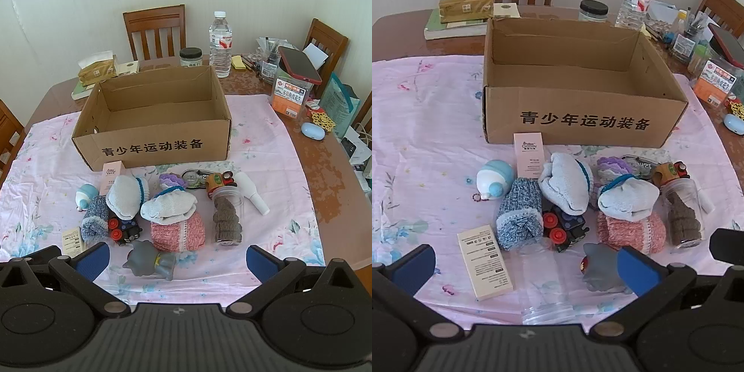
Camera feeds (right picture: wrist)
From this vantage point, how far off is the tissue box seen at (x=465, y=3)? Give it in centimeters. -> 52
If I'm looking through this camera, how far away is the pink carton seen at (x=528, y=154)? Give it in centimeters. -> 36
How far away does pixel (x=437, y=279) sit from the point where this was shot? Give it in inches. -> 11
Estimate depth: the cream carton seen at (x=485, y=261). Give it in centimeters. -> 28
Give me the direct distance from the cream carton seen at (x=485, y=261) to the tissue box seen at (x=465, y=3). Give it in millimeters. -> 574
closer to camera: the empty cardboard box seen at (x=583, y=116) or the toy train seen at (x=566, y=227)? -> toy train
